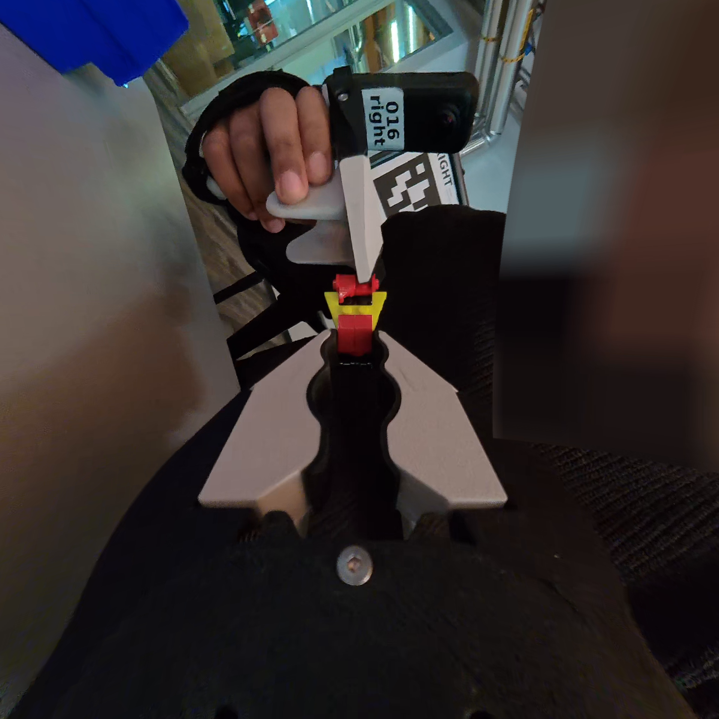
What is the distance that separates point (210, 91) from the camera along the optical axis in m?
2.916

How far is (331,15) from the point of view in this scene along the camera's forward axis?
2.819 meters

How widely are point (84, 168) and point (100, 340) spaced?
0.135 m

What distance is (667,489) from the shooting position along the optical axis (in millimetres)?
189

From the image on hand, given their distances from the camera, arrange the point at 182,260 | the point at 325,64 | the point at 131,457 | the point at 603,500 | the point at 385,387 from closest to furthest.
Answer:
the point at 385,387, the point at 131,457, the point at 603,500, the point at 182,260, the point at 325,64

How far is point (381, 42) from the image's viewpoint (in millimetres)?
3470

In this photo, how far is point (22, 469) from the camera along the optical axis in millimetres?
103

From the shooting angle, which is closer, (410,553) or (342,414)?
(410,553)

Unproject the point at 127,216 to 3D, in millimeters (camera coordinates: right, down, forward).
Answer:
(-170, -105, 221)

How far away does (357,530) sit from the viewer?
0.726 feet

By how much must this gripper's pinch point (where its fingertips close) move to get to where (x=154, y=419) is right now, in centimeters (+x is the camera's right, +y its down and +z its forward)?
(-11.1, 4.7, 1.1)

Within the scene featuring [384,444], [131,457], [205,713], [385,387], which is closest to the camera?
[205,713]

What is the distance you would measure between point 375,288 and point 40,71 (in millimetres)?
277

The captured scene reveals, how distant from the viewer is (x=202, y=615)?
4.4cm

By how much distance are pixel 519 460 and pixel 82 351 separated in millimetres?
186

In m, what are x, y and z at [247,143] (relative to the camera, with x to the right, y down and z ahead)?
(-0.066, -0.128, 0.179)

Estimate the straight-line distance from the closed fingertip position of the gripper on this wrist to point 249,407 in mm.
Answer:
78

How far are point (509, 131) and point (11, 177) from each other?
3573mm

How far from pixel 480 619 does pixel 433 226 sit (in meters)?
0.348

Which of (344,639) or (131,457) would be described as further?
(131,457)

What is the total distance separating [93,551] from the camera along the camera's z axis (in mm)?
112

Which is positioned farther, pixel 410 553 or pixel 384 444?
pixel 384 444

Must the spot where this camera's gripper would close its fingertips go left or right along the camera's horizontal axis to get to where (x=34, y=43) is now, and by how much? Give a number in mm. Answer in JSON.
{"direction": "left", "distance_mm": 214}

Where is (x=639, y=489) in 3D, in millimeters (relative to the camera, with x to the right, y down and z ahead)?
(177, 82, 191)

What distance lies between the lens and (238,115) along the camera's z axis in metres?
0.183

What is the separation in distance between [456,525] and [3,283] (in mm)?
188

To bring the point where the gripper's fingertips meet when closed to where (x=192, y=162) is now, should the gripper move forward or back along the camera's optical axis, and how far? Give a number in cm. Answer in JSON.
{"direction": "forward", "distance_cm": 4.4}
